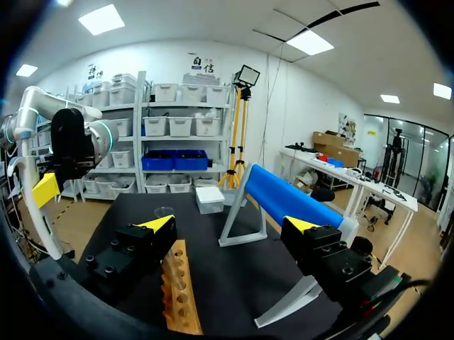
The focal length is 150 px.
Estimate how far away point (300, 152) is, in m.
2.123
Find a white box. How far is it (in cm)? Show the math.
Location: (210, 197)
Endpoints: (196, 201), (223, 199)
Size in pixels = sqrt((223 - 196)**2 + (201 - 199)**2) = 27 px
Physical size ~ 11.0 cm
Distance from the camera = focal length * physical size / size in pixels = 150 * 11.0 / 27 = 61.1 cm
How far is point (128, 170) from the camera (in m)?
1.632
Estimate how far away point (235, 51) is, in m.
2.065
